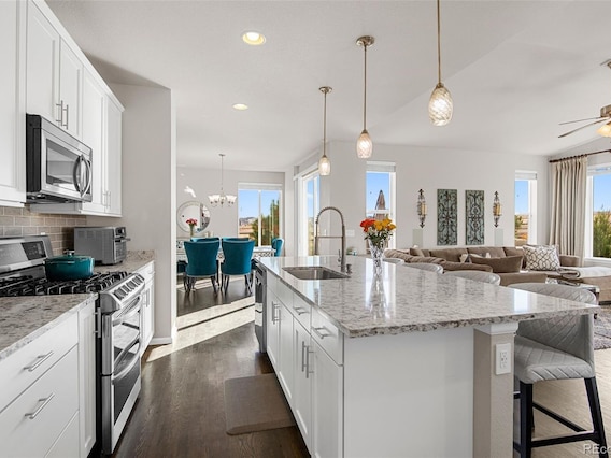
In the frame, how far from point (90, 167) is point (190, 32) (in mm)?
1247

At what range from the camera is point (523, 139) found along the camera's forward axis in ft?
21.1

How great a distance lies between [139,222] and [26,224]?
117 cm

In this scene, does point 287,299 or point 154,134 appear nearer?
point 287,299

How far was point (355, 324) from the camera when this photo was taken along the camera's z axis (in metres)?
1.30

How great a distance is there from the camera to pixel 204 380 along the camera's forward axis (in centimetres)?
288

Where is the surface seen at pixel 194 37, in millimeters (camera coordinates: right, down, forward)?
(-855, -1476, 2709)

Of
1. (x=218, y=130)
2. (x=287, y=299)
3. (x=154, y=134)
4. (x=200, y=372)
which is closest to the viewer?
(x=287, y=299)

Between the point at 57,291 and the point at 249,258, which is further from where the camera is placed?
the point at 249,258

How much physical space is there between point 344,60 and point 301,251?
17.7ft

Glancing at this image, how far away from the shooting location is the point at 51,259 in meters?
2.14

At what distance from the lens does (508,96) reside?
4829mm

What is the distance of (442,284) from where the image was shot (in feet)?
7.16

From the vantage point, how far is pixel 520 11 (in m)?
2.43

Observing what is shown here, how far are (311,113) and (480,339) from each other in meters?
3.63

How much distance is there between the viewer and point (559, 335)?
6.14 ft

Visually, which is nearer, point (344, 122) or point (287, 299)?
point (287, 299)

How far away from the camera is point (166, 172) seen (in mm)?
3668

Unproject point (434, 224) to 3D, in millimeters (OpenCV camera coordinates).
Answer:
(2460, -93, 6700)

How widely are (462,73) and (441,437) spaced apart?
4.10 meters

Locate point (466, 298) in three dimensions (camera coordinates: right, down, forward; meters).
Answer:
(0.81, 0.35, 1.76)

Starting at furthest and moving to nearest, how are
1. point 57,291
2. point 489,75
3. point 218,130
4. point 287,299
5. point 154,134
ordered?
point 218,130 → point 489,75 → point 154,134 → point 287,299 → point 57,291

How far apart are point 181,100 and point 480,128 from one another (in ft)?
15.6
